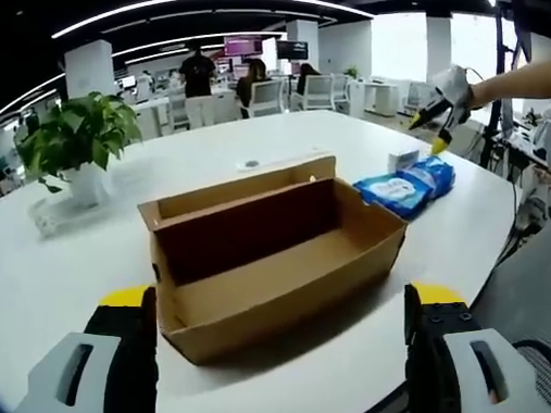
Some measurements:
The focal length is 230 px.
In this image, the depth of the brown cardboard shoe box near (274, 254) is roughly 35 centimeters.
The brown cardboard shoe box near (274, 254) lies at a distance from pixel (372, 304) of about 16 centimeters.
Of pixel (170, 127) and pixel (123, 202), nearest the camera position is pixel (123, 202).
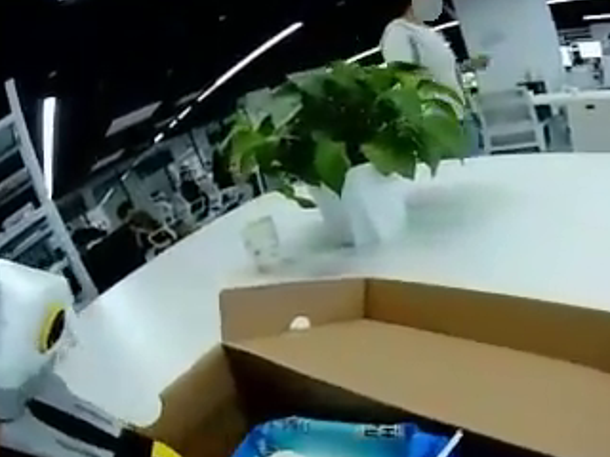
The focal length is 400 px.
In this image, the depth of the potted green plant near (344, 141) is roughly 55 centimeters.
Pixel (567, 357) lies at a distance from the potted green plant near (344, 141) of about 41 centimeters.
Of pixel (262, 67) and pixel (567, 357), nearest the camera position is pixel (567, 357).
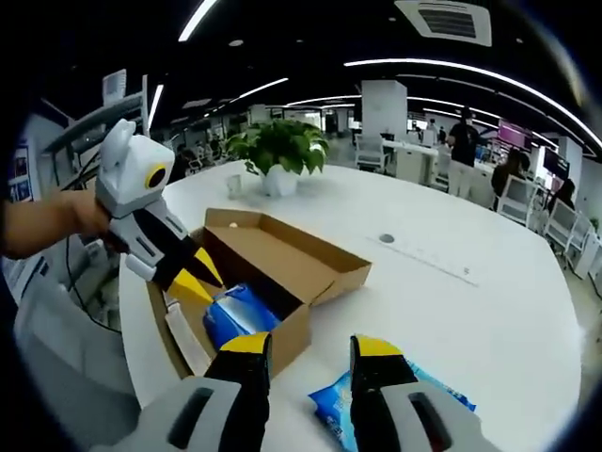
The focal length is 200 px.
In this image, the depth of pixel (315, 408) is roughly 17 centimeters.
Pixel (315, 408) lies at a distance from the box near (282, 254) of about 25 centimeters.
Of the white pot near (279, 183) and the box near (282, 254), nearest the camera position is the box.
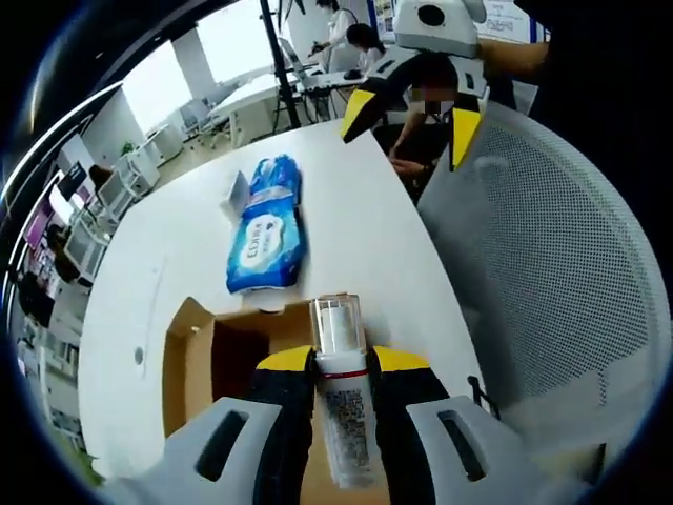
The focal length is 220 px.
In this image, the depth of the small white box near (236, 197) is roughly 40 centimeters.
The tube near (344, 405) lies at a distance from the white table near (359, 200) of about 36 centimeters.
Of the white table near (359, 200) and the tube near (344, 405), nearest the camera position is the tube.
